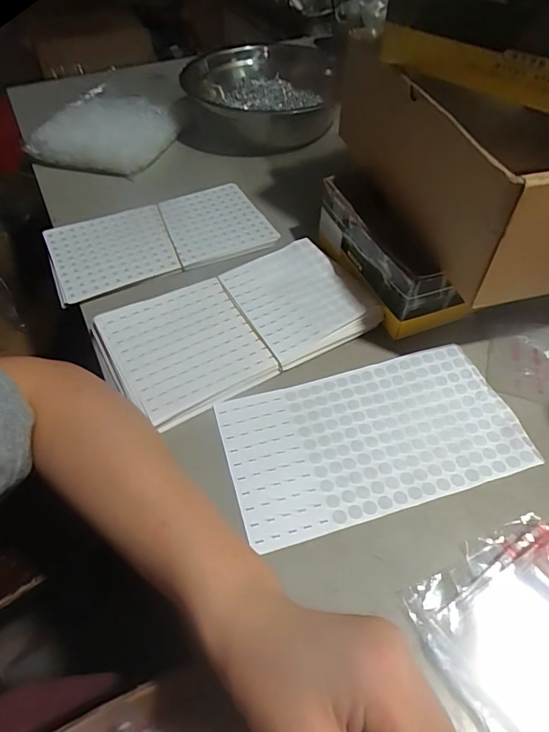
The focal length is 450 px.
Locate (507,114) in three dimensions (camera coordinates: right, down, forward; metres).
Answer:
(0.191, -0.206, 0.370)

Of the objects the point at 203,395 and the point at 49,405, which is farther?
the point at 203,395

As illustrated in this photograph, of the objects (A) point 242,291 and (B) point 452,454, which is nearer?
(B) point 452,454

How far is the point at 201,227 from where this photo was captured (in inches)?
25.00

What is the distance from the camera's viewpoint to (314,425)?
36.9 cm

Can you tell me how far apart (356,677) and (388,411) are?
21.5 centimetres

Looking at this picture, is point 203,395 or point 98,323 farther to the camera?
point 98,323

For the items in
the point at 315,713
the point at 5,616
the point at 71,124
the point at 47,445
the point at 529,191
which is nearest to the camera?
the point at 315,713

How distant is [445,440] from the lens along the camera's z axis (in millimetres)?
358

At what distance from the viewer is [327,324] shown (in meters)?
0.41

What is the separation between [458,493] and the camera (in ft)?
1.07

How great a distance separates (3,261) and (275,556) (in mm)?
1349

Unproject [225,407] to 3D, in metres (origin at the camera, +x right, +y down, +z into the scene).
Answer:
(-0.041, 0.035, 0.378)

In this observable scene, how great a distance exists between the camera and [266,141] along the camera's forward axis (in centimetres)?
71.5

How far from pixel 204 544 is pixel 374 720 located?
0.12m

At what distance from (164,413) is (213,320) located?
10.8cm

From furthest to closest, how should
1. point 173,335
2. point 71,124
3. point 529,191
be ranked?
point 71,124, point 173,335, point 529,191

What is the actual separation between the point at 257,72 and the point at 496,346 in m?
0.74

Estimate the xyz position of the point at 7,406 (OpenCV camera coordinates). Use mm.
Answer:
(-177, 27, 301)

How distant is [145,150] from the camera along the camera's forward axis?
70.8cm

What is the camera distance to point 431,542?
30.6 centimetres

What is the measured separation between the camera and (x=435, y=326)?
0.43 m

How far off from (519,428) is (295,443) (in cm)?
18.0
